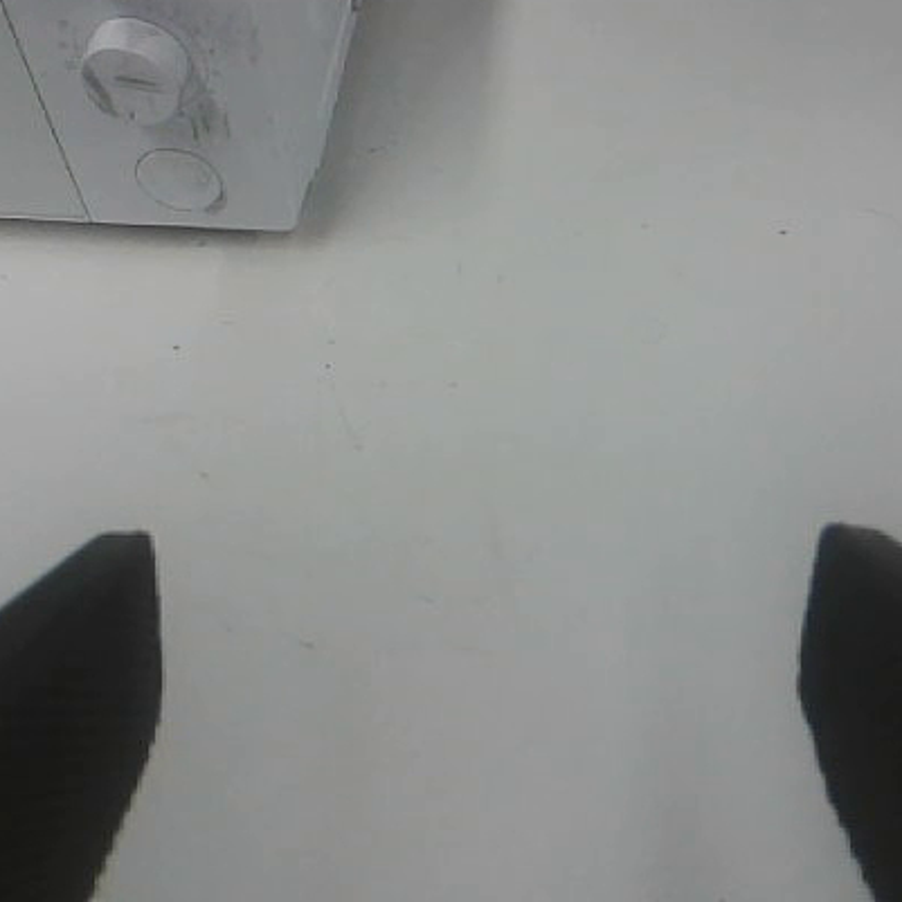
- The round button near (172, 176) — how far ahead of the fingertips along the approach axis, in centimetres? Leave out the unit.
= 36.3
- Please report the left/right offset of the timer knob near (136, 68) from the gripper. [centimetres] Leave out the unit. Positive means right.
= -11.7
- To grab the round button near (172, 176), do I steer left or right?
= left
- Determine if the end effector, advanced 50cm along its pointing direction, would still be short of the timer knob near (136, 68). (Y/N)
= N
